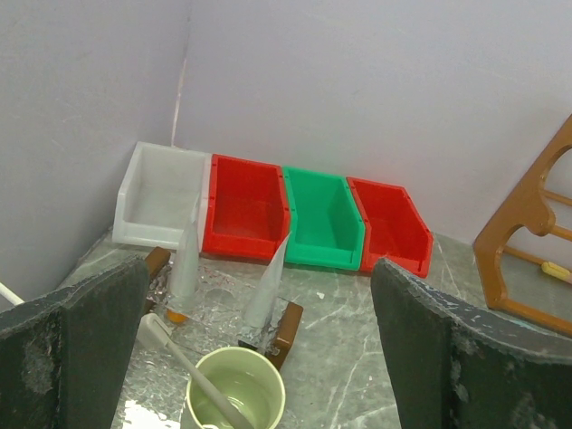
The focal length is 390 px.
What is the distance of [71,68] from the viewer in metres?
0.404

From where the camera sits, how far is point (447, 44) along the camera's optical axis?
24.48 inches

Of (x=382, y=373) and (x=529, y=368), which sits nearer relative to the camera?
(x=529, y=368)

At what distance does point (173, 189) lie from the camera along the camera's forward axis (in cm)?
66.4

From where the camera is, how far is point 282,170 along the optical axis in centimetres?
66.9

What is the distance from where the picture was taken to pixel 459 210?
0.767 meters

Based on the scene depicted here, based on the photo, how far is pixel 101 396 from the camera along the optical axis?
107 millimetres

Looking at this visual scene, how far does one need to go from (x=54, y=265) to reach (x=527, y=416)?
534 mm

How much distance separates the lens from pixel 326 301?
1.872 ft

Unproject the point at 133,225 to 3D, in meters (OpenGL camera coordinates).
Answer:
(-0.206, -0.015, -0.521)

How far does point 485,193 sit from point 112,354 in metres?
0.759

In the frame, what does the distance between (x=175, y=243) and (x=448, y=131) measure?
1.640 feet

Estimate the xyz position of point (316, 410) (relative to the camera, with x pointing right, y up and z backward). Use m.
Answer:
(0.034, -0.221, -0.438)

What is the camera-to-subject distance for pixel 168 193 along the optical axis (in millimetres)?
660

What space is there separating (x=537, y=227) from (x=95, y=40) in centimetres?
66.9

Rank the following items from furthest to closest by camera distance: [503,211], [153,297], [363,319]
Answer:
[503,211] > [363,319] > [153,297]

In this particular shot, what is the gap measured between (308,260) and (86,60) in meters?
0.381

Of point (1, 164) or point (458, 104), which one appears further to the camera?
point (458, 104)

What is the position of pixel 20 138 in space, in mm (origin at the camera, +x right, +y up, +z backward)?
(-251, 72, -359)

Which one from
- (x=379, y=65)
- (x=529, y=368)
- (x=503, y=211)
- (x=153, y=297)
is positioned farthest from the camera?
(x=503, y=211)

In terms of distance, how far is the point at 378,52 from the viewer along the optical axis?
64.5cm

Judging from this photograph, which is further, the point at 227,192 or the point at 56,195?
the point at 227,192
